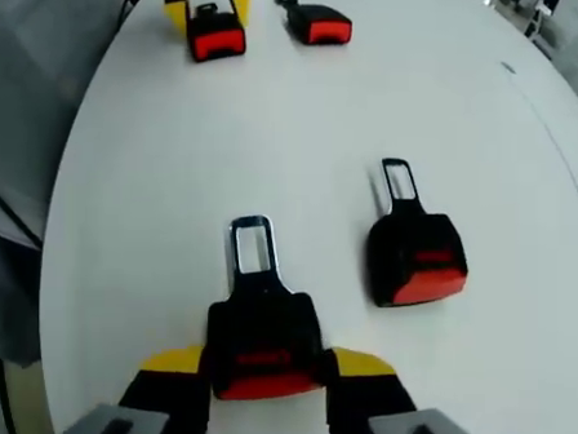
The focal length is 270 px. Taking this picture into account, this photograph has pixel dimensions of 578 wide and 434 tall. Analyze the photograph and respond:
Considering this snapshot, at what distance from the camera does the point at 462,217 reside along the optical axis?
0.164 meters

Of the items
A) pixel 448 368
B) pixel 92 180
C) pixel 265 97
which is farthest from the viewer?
pixel 265 97

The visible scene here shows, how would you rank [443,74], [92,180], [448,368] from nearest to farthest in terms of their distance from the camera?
[448,368] → [92,180] → [443,74]

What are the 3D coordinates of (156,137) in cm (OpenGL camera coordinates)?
(-9.3, 5.8, -17.3)

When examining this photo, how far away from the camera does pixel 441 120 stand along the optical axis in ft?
0.667

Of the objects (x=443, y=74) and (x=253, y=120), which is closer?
(x=253, y=120)

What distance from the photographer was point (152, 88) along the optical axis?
0.647ft

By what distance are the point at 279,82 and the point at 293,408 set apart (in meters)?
0.224

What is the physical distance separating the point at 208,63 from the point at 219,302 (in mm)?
206

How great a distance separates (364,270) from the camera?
144mm

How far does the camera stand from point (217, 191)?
0.158 m

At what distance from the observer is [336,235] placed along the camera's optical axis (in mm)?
151

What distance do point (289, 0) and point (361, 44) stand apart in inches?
5.12

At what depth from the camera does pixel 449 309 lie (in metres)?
0.137

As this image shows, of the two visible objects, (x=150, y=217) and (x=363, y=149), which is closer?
(x=150, y=217)

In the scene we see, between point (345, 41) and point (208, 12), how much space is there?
0.569ft

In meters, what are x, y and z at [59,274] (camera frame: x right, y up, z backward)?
(-0.145, -0.036, -0.127)

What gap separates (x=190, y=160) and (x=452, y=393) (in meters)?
0.221

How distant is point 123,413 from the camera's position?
48mm

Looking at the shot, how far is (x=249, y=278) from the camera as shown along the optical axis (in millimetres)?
132

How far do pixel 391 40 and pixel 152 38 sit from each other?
0.278 metres

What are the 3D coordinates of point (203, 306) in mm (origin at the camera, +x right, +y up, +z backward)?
(-43, -46, -130)

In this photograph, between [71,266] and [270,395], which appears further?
[71,266]
